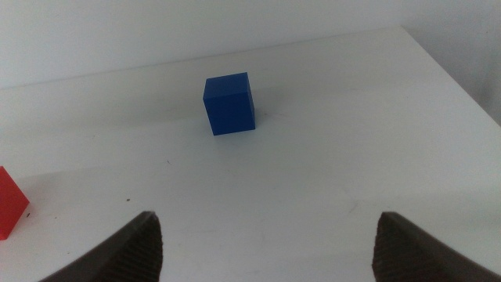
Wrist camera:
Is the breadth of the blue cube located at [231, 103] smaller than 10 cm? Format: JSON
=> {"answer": true}
